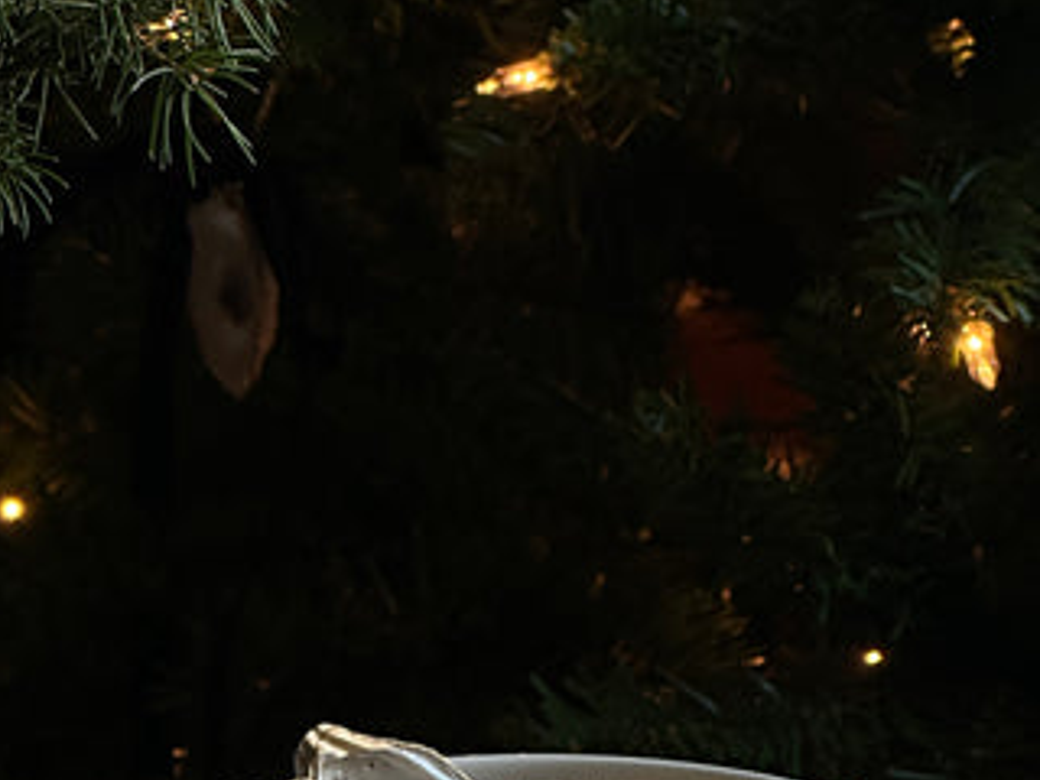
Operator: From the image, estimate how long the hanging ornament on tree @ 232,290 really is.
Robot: 0.2ft.
